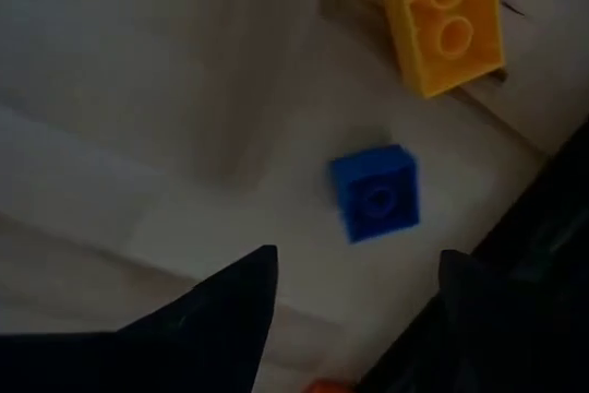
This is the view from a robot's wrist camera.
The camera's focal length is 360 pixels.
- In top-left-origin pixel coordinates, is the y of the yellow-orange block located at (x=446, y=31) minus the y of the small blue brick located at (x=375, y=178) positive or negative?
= negative
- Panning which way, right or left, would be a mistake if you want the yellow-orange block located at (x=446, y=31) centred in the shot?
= left
